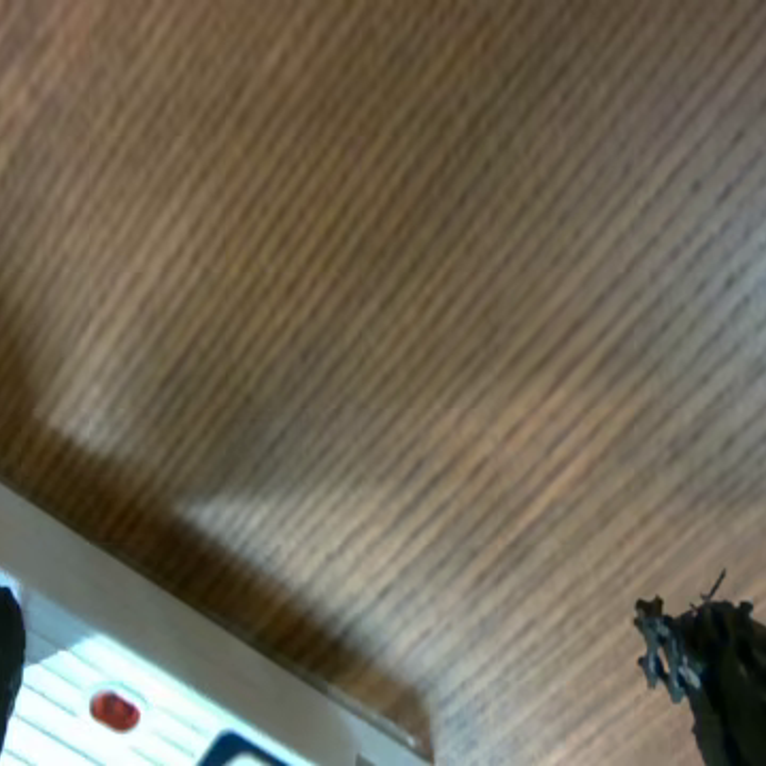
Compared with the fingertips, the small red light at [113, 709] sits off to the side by 0.036 m to the left.
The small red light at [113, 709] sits 0.103 m from the camera.
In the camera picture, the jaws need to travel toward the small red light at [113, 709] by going down.
